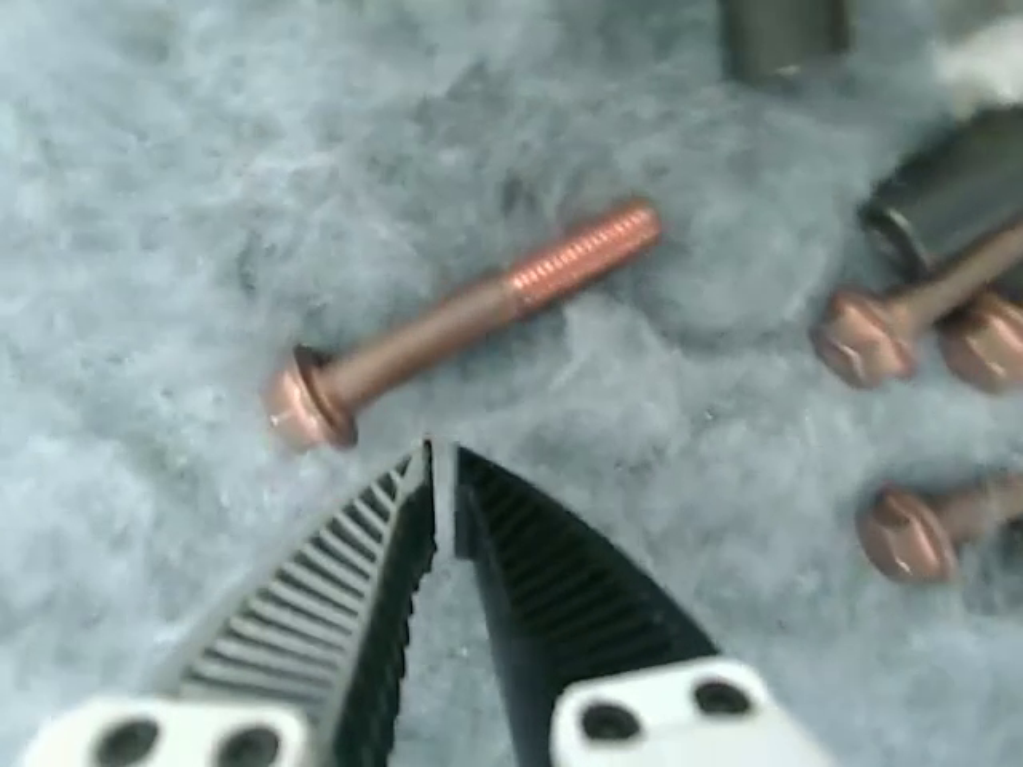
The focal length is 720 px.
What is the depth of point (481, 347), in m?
0.136
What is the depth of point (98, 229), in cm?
12.5
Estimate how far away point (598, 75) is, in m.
0.122
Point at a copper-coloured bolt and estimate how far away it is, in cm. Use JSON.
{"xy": [911, 534], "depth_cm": 14.4}
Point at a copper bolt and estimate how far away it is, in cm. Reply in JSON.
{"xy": [317, 395], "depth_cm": 12.9}
